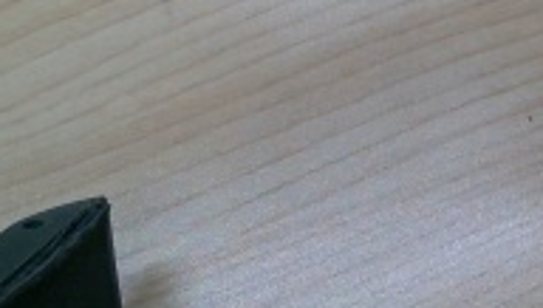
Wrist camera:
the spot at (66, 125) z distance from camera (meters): 0.120
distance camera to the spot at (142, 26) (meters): 0.129
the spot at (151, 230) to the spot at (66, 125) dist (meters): 0.028
